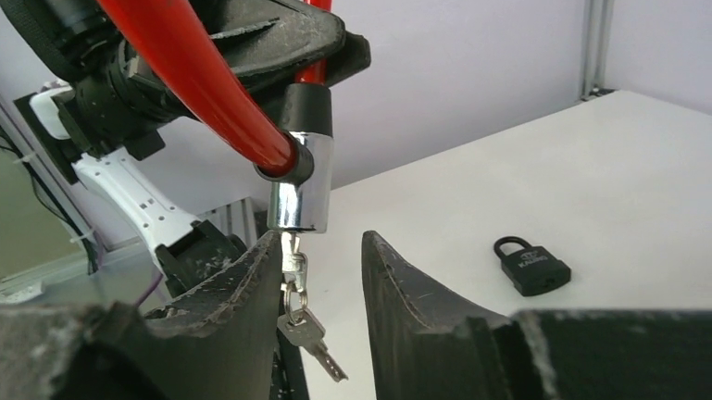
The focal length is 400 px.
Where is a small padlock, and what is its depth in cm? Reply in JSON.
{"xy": [531, 268], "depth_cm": 42.8}
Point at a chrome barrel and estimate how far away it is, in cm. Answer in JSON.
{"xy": [303, 187], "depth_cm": 14.6}
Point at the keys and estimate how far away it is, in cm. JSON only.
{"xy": [303, 321], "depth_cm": 15.2}
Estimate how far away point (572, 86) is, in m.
0.81
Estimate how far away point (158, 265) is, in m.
0.42
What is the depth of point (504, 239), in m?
0.49
